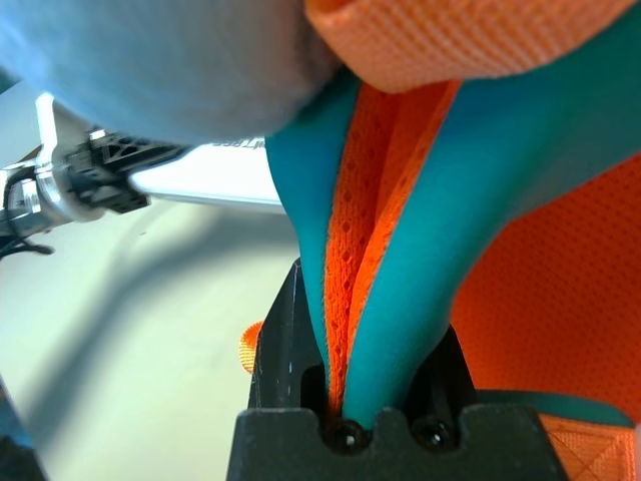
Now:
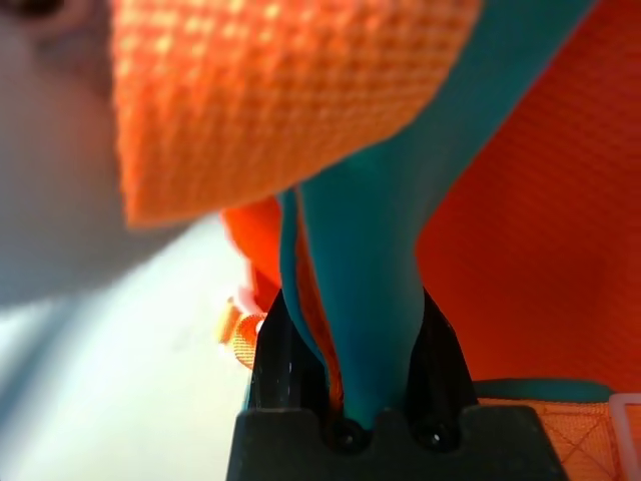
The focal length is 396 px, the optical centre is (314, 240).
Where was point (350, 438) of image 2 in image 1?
on the gripper
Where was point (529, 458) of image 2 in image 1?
on the gripper
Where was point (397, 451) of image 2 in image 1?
on the gripper
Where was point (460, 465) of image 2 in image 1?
on the gripper
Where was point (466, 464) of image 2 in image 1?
on the gripper
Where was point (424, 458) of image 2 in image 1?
on the gripper
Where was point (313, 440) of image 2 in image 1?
on the gripper
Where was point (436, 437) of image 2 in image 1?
on the gripper
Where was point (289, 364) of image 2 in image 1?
on the gripper
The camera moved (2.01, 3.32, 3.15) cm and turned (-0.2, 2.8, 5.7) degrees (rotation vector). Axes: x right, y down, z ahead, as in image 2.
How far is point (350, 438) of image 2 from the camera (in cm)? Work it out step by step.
Match in image 1: it moves with the camera, so can't triangulate
Depth by eye ~ 6.7 cm
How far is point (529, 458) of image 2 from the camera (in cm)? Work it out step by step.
Match in image 1: it moves with the camera, so can't triangulate
Depth by eye ~ 6.0 cm
